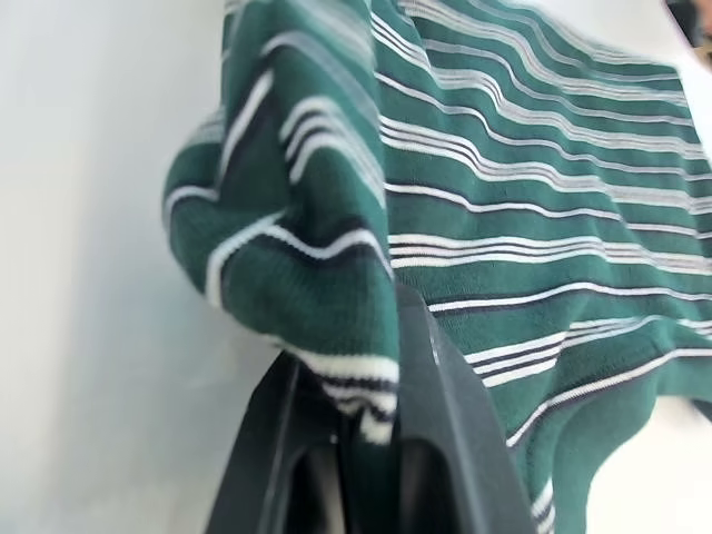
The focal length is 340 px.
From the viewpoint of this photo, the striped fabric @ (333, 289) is 5.8 centimeters away.
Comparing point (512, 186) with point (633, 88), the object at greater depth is point (633, 88).
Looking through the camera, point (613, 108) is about 23.3 centimeters away.
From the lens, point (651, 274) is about 17.9 centimeters away.
